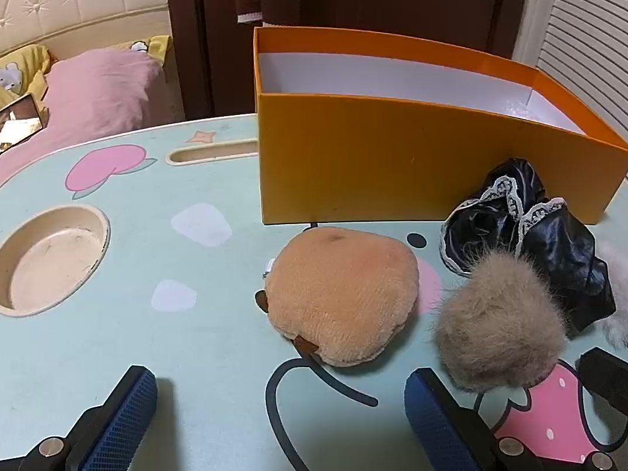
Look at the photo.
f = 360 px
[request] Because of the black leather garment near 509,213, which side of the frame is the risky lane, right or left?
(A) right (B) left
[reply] A
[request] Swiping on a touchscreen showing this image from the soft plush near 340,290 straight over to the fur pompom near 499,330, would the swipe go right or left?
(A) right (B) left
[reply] A
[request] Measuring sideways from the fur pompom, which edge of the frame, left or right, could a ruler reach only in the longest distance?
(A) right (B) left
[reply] B
